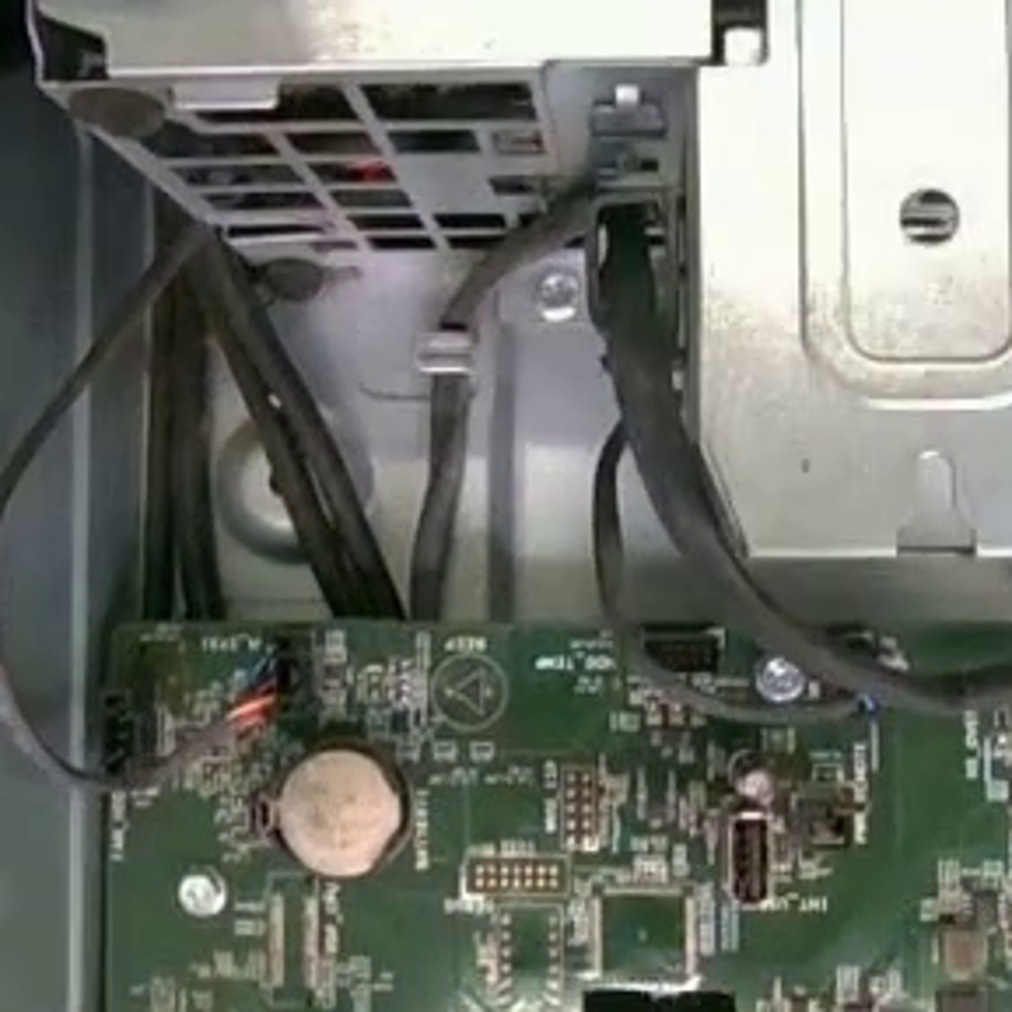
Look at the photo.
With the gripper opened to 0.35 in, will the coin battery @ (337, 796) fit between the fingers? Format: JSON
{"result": false}
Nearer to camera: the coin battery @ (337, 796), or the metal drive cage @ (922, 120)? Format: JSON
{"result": "metal drive cage"}
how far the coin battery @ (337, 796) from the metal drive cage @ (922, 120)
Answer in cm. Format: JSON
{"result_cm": 13.6}
